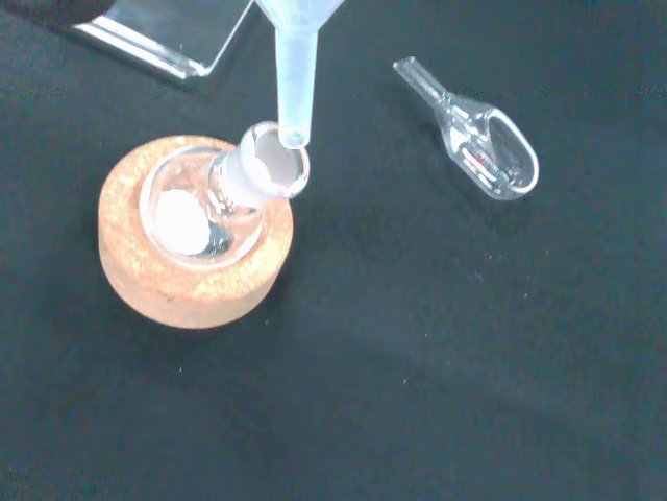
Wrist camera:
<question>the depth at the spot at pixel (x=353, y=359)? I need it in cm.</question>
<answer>Maybe 28.8 centimeters.</answer>
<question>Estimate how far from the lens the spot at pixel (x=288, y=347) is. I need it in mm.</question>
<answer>Estimated at 281 millimeters.</answer>
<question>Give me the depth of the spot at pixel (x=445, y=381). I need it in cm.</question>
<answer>It's about 29.9 centimeters away.</answer>
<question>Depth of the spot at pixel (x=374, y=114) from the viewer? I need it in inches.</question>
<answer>It's about 14.2 inches away.</answer>
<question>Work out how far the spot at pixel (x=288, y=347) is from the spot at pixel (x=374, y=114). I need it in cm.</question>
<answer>Roughly 15.0 centimeters.</answer>
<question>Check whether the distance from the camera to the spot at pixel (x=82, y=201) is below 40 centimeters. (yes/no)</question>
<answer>yes</answer>
